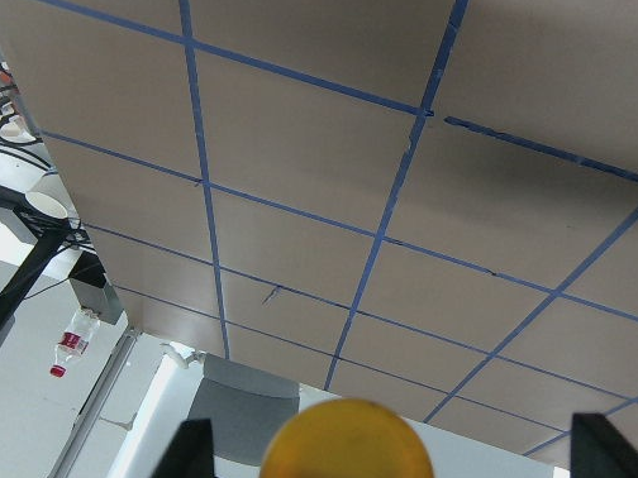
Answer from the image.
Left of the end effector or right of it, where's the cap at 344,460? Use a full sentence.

With respect to the fingers, the cap at 344,460 is located on the left.

